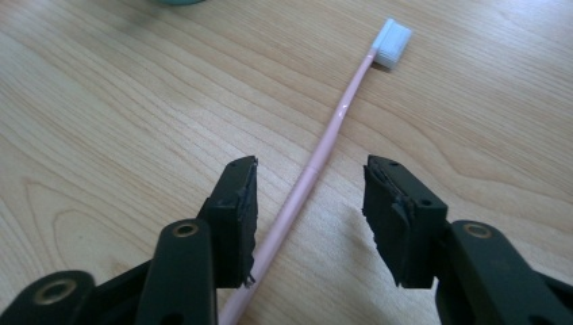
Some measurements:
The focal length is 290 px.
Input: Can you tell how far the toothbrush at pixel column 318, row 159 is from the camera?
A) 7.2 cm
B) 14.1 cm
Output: B)
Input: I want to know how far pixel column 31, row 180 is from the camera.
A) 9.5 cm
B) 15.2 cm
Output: B)
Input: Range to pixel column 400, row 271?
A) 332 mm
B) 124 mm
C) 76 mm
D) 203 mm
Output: C)
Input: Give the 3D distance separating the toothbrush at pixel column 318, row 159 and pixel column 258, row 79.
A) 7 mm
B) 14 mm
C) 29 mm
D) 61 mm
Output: D)
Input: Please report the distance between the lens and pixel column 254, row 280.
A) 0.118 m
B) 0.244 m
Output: A)
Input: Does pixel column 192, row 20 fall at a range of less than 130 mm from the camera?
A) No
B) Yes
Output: A)
